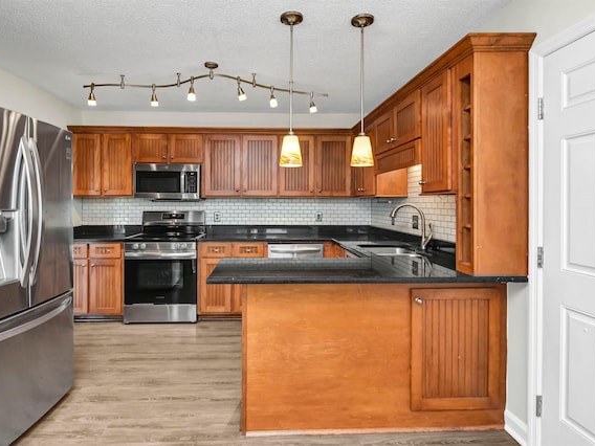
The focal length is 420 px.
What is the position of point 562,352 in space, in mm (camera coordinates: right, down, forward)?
(1251, 612, 1948)

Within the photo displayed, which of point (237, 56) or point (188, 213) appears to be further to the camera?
point (188, 213)

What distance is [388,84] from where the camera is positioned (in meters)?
3.95

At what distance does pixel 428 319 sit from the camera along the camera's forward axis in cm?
231

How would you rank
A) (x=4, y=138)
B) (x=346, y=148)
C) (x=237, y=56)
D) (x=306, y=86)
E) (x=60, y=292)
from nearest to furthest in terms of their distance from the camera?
(x=4, y=138) → (x=60, y=292) → (x=237, y=56) → (x=306, y=86) → (x=346, y=148)

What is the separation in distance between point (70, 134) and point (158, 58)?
3.15 feet

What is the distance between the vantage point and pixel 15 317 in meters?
2.21

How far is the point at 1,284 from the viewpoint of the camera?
2095mm

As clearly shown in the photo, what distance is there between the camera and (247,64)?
3.41 m

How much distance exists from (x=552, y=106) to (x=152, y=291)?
398 centimetres

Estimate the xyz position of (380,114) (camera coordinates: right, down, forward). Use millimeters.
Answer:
(733, -952, 3654)

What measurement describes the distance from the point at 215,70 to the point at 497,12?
2176 millimetres

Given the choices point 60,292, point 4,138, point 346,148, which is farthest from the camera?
point 346,148

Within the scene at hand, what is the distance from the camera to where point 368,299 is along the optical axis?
2.30 meters

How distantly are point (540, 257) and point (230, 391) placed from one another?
2.10 meters

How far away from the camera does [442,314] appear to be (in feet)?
7.58

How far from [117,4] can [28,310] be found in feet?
5.92

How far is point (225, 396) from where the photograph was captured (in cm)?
280

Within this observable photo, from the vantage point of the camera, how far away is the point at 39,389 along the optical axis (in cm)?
244

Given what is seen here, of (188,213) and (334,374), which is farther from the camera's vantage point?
(188,213)

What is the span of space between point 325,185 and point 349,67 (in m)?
1.76

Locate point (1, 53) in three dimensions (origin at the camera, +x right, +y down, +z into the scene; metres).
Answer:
(-2.27, -1.30, 3.27)
